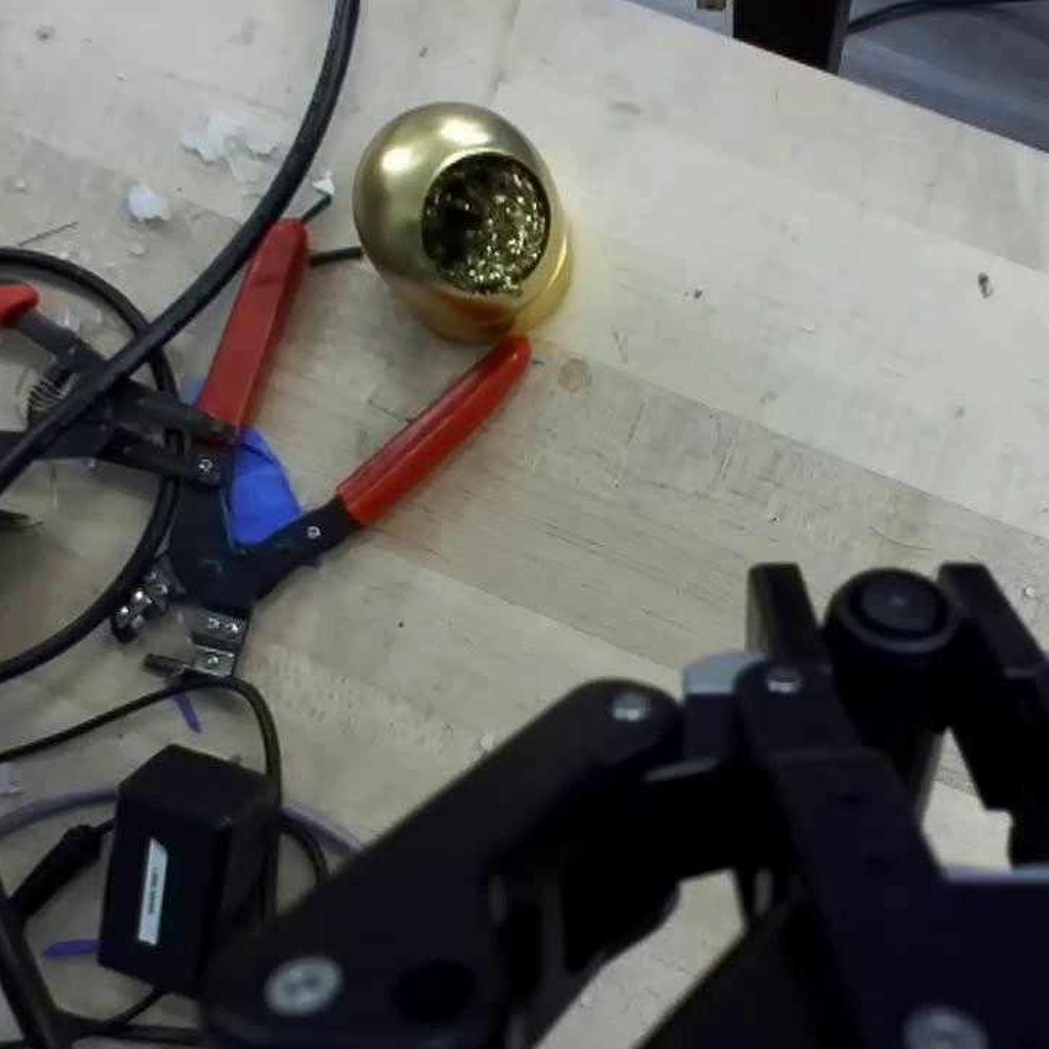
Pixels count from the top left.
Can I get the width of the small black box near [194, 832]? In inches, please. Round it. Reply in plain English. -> The small black box near [194, 832] has a width of 2 inches.
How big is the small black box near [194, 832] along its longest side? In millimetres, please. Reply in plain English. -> The real-world length of the small black box near [194, 832] comes to approximately 74 millimetres.
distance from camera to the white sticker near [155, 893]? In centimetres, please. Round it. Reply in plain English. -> Relative to the camera, the white sticker near [155, 893] sits at a depth of 33 centimetres.
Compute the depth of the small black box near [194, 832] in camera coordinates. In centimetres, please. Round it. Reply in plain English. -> Measured from the camera, the small black box near [194, 832] is 32 centimetres away.
